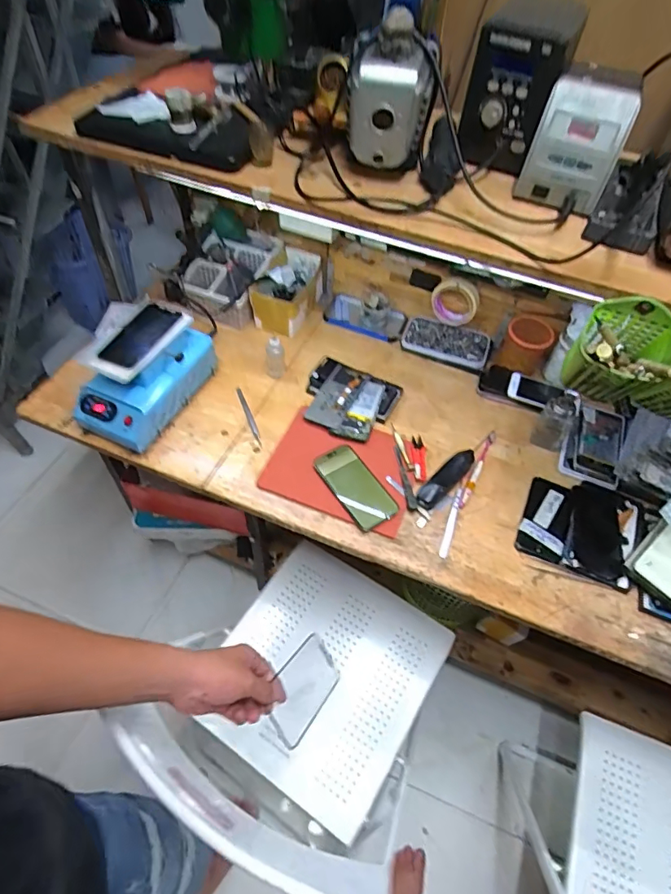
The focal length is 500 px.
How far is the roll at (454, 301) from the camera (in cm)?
102.2
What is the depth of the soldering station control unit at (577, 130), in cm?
61.7
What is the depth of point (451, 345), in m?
1.05
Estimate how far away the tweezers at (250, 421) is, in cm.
95.7
